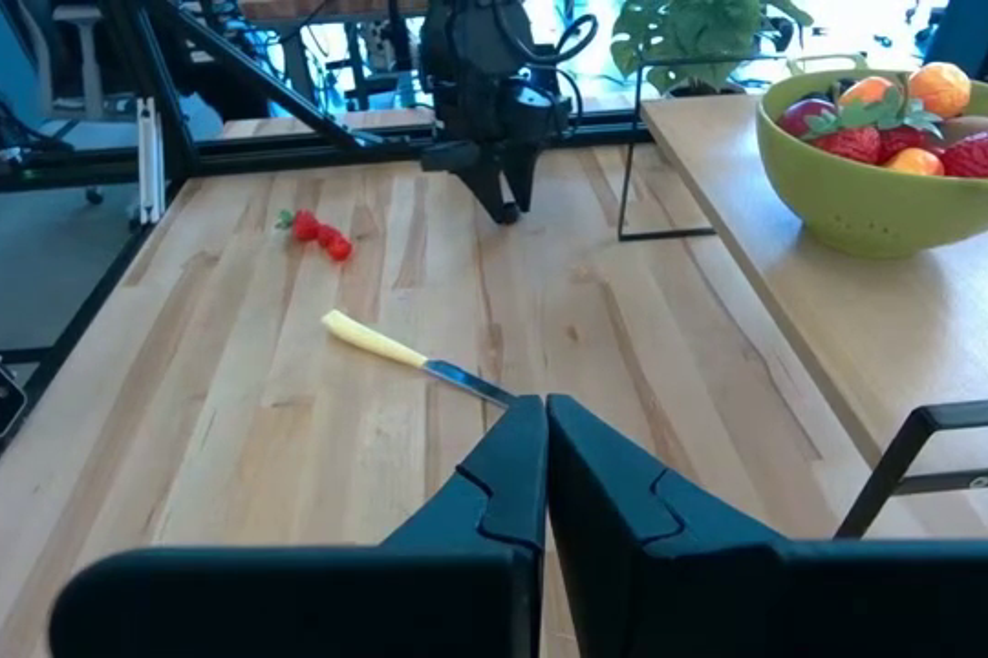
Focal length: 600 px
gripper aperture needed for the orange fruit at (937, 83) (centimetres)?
My estimate is 2.8 cm.

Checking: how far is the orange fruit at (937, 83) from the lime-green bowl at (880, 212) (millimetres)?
Just about 70 mm.

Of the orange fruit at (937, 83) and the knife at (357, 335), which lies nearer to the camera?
That's the orange fruit.

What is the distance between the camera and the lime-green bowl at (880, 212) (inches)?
It's 11.5 in away.

